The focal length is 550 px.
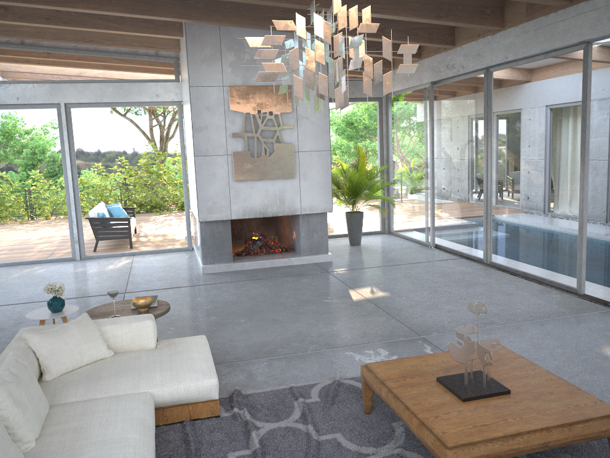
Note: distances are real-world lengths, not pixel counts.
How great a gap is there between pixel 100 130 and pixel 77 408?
282 inches

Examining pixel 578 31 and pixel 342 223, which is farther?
pixel 342 223

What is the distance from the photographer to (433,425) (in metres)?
2.74

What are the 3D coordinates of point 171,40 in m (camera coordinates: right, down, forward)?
(-2.20, -3.10, 8.97)

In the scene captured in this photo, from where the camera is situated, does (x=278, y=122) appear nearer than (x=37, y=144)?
Yes

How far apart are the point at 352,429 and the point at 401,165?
738 cm

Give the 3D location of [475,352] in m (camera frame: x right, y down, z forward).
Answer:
(0.98, 0.71, 3.14)

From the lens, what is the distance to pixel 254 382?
4.18m

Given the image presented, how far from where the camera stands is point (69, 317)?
6.08 meters

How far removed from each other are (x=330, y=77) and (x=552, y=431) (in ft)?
6.63

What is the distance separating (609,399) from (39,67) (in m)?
9.21

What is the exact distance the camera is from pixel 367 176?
984cm

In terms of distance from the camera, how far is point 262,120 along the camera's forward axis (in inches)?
312

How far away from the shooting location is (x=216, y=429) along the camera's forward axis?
347 cm

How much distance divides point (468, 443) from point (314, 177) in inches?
236

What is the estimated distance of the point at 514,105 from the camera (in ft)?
22.9

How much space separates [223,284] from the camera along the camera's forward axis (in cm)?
734

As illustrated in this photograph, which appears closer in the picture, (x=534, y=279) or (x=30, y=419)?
(x=30, y=419)

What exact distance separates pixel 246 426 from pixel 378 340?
1.84 meters

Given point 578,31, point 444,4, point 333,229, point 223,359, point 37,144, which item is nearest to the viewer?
point 223,359

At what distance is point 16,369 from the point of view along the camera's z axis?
2.91 metres

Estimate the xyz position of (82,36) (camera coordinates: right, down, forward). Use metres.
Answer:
(-3.52, -3.04, 8.61)

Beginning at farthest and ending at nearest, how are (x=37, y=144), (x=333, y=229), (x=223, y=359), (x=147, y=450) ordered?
(x=333, y=229) > (x=37, y=144) > (x=223, y=359) > (x=147, y=450)
